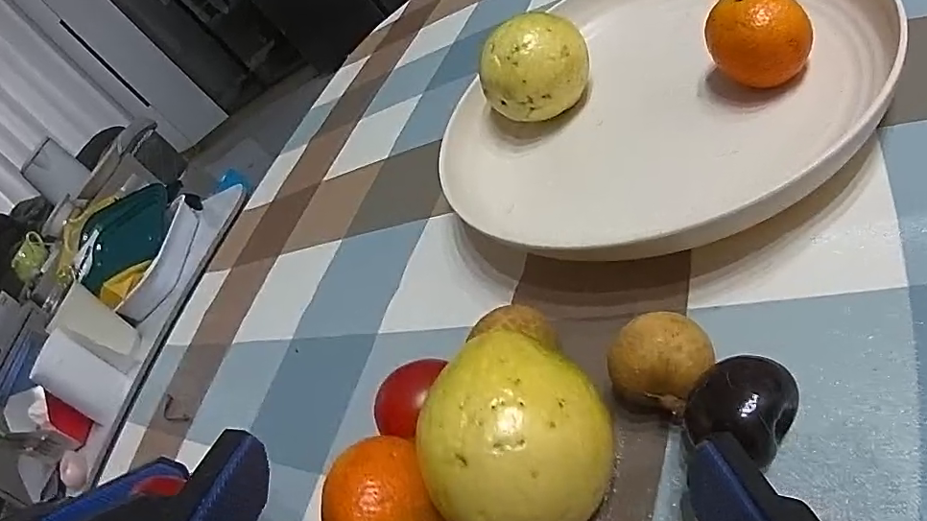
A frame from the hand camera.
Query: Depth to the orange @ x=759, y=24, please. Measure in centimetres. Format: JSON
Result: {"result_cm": 17.2}
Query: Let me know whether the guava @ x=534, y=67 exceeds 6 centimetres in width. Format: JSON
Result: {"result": false}
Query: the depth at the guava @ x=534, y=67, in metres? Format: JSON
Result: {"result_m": 0.230}
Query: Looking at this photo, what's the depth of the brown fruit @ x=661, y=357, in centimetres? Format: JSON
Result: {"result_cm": 13.7}
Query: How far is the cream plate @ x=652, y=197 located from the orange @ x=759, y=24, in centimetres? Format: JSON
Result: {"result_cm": 7.4}
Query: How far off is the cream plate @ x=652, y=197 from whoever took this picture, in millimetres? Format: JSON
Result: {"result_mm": 199}
